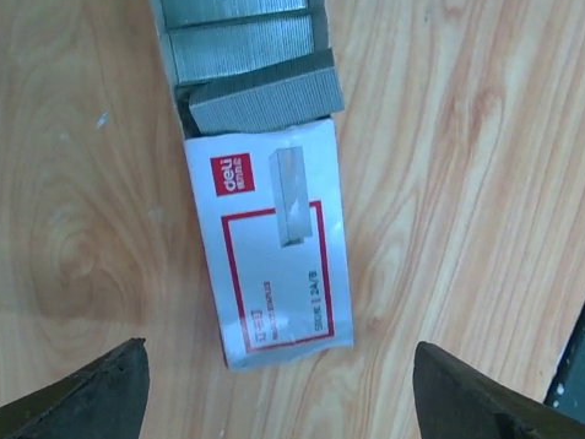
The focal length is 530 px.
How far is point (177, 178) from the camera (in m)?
0.144
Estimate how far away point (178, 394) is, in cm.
17.2
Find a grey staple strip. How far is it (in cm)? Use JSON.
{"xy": [266, 99], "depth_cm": 12.6}
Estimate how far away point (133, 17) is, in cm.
12.7
